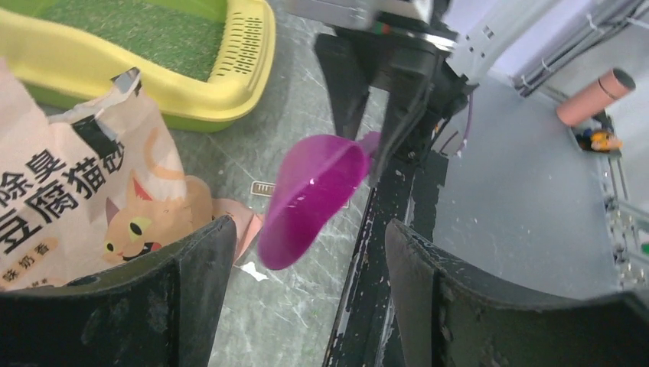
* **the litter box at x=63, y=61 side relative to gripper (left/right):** Left.
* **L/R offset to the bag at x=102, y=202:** Left by 18.2 cm.
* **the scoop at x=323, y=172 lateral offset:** Right by 0.5 cm.
